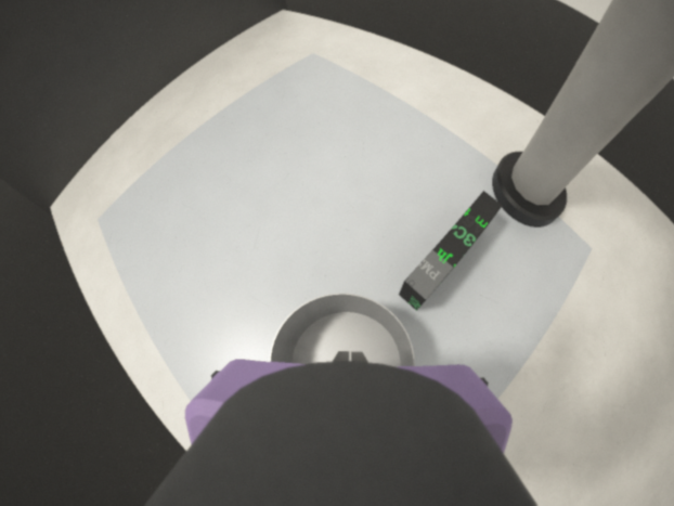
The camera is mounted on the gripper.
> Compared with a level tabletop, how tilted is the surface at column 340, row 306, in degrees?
85
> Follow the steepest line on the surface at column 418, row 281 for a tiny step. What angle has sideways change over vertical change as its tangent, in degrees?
90
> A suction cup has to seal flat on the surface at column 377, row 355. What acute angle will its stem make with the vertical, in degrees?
0
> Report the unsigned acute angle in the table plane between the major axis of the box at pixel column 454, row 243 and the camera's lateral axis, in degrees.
45
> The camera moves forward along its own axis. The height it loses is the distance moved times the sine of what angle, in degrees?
68
